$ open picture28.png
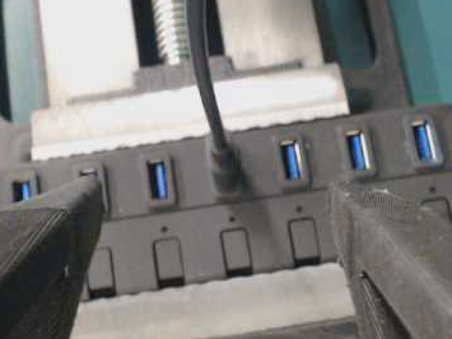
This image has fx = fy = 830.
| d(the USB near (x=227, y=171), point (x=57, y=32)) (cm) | 9.5 |
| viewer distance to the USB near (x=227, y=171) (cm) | 24.9 |
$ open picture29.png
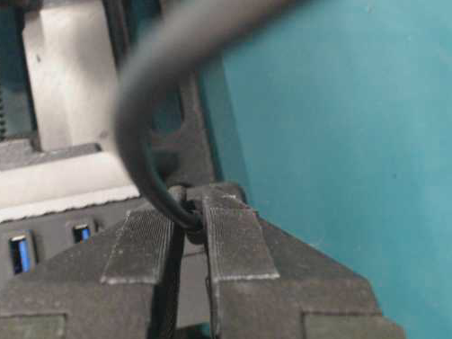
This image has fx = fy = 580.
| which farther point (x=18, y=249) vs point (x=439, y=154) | point (x=439, y=154) |
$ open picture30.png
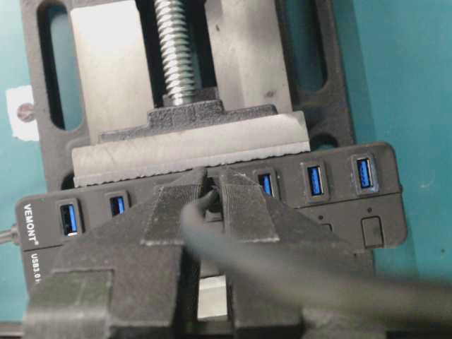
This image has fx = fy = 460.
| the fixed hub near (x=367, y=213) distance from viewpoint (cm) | 18.8 |
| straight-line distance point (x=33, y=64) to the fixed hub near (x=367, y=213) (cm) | 17.9 |
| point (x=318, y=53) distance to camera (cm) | 24.3 |
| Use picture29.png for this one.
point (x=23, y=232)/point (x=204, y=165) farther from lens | point (x=204, y=165) |
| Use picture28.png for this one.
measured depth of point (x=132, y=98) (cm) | 26.7 |
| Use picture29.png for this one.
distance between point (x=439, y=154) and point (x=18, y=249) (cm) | 18.7 |
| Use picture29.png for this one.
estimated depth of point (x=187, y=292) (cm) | 19.4 |
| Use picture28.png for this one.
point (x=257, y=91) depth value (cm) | 26.6 |
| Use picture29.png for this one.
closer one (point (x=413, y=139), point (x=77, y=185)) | point (x=77, y=185) |
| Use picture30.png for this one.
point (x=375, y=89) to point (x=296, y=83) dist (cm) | 4.7 |
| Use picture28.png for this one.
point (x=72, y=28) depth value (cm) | 30.0 |
